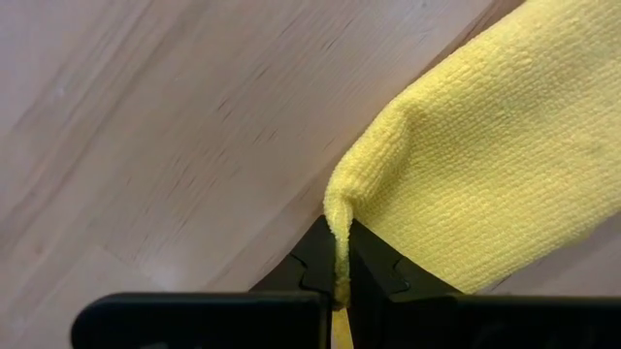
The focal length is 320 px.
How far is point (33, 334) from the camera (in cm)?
14.3
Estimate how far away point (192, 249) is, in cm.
13.2
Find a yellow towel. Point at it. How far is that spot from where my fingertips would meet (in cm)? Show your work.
Where the fingertips would meet: at (342, 232), depth ≈ 11.0 cm
Yellow towel: at (477, 174), depth ≈ 10.5 cm
Ahead = object depth − fingertip depth = 10.5 − 11.0 = -0.5 cm
Right of the fingertips ≈ 4.6 cm
Down from the fingertips ≈ -2.0 cm
Distance = √(ahead² + right² + down²) = √((-0.5)² + 4.6² + (-2.0)²) = 5.0 cm
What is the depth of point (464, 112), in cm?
9.8
